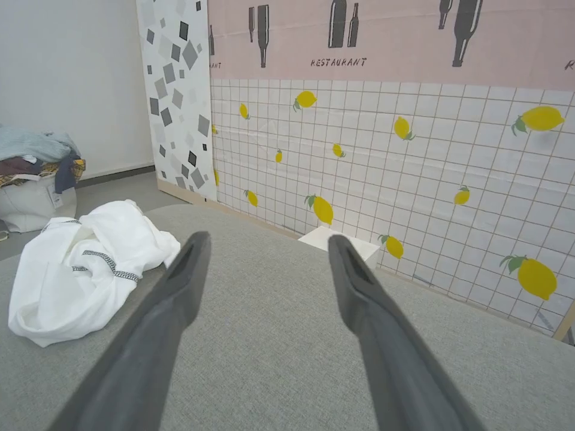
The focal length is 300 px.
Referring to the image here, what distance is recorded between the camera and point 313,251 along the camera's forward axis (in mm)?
498

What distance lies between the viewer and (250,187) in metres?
1.253

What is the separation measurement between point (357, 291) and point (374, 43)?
88.8cm

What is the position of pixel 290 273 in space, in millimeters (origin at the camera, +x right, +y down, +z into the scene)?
(4, 82, 413)

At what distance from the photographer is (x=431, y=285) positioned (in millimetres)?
910

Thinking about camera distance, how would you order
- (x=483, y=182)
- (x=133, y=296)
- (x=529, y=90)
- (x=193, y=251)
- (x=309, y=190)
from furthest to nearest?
(x=309, y=190), (x=483, y=182), (x=529, y=90), (x=133, y=296), (x=193, y=251)

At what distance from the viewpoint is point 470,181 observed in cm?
76.9

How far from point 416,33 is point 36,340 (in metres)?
0.939

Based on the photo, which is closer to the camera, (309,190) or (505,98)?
(505,98)

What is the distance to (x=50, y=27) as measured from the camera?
52.61 inches

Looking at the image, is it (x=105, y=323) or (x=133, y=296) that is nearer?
(x=105, y=323)

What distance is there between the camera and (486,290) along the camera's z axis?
0.823m

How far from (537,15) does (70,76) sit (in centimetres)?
193.9

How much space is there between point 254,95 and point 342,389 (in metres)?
1.034

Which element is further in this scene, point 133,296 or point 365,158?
point 365,158

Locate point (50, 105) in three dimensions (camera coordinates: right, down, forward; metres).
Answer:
(-1.289, -0.604, 1.444)

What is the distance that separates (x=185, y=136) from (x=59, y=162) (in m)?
0.591

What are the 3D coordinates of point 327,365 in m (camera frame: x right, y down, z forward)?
(0.037, 0.141, 0.279)

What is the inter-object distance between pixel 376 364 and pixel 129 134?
212.9cm

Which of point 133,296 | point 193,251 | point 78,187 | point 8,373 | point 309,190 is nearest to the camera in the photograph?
point 193,251

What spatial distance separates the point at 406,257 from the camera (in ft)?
3.057

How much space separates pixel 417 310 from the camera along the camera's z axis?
0.364 meters

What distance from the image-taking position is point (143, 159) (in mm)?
1954
